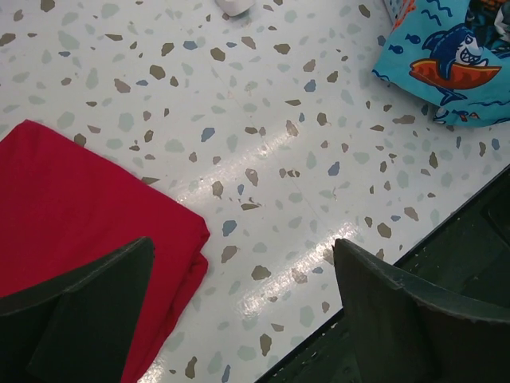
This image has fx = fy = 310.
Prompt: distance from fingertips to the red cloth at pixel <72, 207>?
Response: Roughly 217 millimeters

